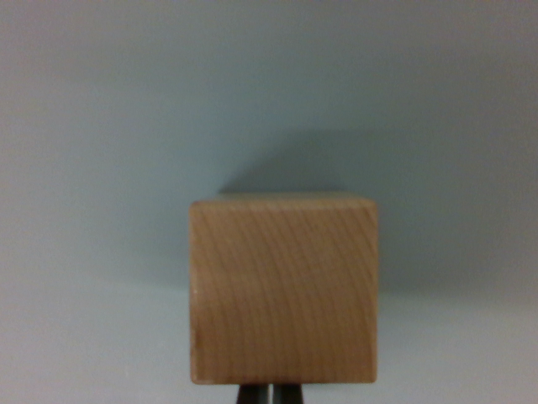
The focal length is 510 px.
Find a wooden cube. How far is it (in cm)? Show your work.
Pixel: (284, 263)
Endpoints: (190, 289), (376, 287)
Size in the image = √((376 - 190)² + (289 - 287)²) = 186 px
Actual size ≈ 4.1 cm
Depth = focal length × actual size / size in the image = 510 × 4.1 / 186 = 11.2 cm
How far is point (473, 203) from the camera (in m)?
0.159
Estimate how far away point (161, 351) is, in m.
0.164
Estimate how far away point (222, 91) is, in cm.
15.8
